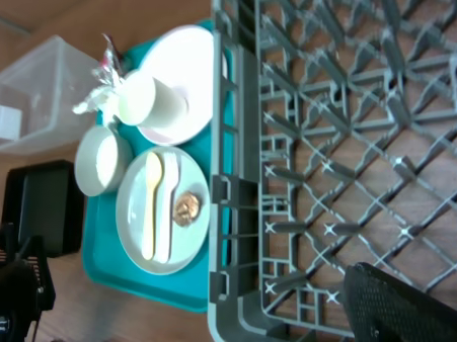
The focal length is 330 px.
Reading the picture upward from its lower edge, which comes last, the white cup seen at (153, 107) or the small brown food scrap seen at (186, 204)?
the white cup
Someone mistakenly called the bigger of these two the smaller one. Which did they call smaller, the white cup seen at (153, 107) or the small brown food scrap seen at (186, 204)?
the white cup
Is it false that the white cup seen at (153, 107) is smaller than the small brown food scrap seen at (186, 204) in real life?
yes
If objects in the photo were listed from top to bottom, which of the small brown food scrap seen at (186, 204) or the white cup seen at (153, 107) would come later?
the small brown food scrap
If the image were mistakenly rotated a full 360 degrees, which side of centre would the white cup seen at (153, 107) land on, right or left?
left
